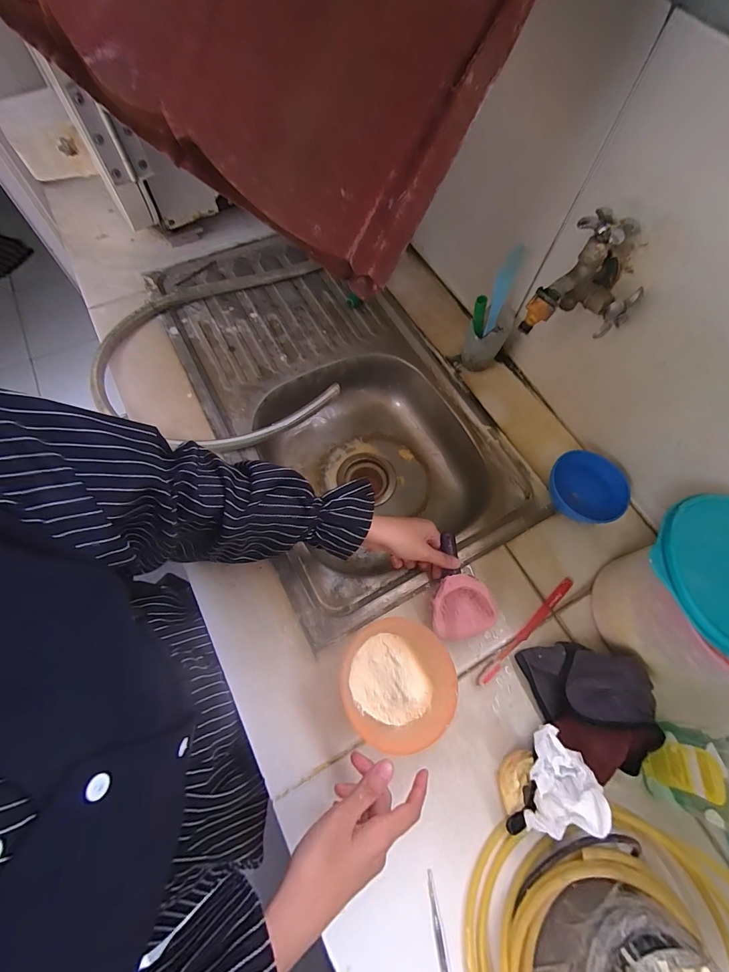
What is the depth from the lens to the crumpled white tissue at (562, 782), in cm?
38.8
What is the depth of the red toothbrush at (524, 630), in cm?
49.1
